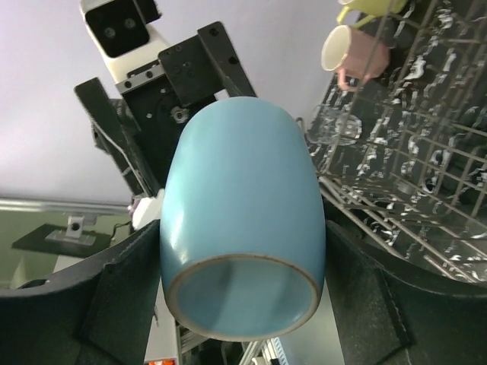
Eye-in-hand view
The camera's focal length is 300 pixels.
(1) Which sits closer to the frame's right border: the handle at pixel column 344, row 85 or the light blue mug?
Solution: the handle
(2) If the arm adds an item to the left end of the row formed by the light blue mug and the handle, which one does it go next to, the handle or the light blue mug?
Solution: the light blue mug
(3) With one ping from a sonar on the camera, would it pick up the echo off the handle before the one off the light blue mug?
Solution: no
